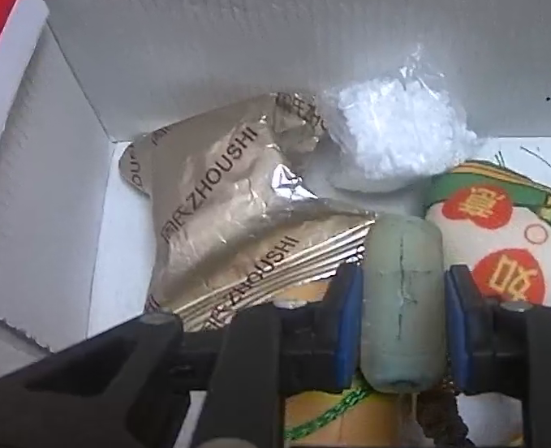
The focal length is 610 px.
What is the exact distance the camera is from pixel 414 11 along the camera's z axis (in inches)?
6.93

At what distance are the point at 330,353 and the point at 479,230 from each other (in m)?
0.089

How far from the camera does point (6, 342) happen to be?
16.5 cm

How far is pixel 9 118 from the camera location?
167mm

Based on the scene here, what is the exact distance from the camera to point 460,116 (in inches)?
8.32

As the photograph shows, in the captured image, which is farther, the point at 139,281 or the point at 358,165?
the point at 139,281

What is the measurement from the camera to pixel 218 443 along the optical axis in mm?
68

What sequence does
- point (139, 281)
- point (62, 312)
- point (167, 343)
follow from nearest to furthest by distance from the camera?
point (167, 343) → point (62, 312) → point (139, 281)

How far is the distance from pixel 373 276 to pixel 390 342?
1.8 centimetres

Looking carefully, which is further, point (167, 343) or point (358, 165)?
point (358, 165)

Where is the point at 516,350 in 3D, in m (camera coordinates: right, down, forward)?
(0.041, 0.023, 0.098)

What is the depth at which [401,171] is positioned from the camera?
0.196 meters

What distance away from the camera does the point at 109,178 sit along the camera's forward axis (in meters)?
0.247

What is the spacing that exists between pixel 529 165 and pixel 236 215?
12.1cm

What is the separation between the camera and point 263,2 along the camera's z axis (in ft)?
0.589

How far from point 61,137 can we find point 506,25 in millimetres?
156

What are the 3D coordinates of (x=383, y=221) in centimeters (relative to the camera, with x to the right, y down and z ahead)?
(2.9, 0.0, 16.4)

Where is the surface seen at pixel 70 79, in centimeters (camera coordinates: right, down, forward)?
(-7.7, -5.0, 21.0)

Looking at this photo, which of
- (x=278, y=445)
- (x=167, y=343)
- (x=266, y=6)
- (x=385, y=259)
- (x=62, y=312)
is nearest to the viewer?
(x=278, y=445)

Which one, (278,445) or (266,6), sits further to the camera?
(266,6)

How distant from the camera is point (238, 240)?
18.4 cm

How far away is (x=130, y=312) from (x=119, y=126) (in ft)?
0.244
